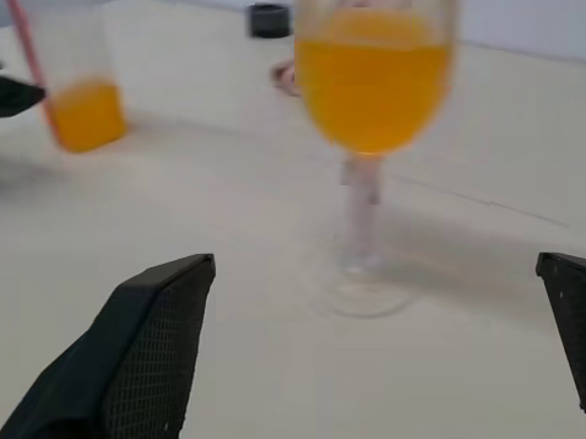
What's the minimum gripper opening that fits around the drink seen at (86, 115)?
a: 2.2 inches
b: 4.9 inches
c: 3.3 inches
a: 2.2 inches
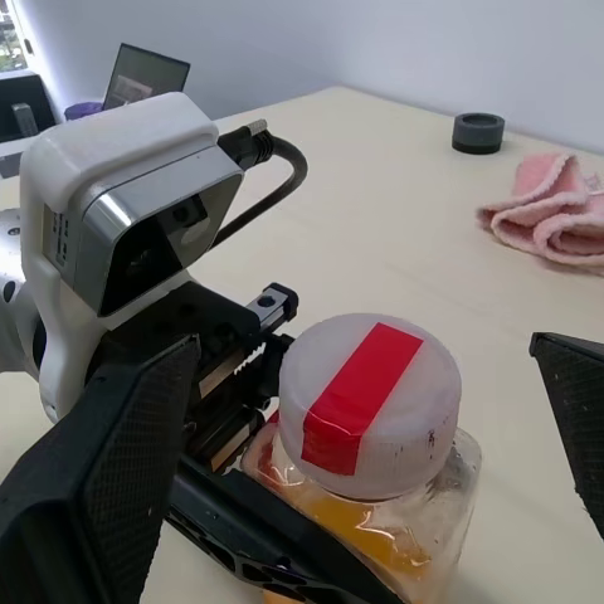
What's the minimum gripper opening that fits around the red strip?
0.5 inches
